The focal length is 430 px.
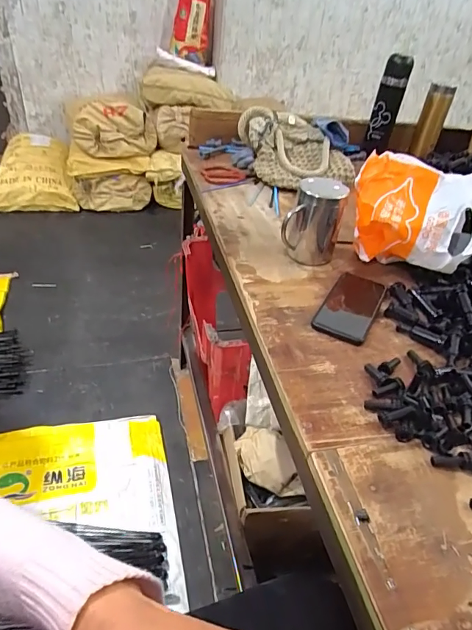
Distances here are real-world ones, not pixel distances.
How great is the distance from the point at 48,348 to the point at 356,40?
2.172 meters

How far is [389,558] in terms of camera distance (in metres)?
0.357

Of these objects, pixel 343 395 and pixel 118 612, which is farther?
pixel 343 395

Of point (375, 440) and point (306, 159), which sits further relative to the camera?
point (306, 159)

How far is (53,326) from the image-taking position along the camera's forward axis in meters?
1.602

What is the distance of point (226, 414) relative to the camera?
1.071 m

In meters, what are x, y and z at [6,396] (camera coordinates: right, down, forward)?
(-0.709, 0.254, 1.314)

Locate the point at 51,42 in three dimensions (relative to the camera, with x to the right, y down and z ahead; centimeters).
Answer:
(-88.1, -129.3, 214.4)

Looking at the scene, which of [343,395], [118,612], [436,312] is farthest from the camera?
[436,312]

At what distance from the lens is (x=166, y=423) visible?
133.2 cm

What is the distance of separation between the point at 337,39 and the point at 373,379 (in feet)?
7.766

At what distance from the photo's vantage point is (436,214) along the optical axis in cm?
64.1

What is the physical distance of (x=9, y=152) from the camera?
2.268 m

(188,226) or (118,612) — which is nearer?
(118,612)

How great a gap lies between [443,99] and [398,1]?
1.652 metres

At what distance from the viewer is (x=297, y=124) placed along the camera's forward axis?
103.5cm

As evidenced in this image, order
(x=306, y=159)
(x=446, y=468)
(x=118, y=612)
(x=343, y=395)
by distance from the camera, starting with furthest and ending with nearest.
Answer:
(x=306, y=159) → (x=343, y=395) → (x=446, y=468) → (x=118, y=612)

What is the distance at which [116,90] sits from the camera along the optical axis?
7.639ft

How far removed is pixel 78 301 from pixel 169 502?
3.217ft

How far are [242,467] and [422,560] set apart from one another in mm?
652

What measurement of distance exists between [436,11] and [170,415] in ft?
7.727

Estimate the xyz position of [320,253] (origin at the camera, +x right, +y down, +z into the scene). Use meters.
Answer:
(0.142, -0.101, 0.737)

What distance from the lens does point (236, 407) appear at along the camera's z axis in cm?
107.1
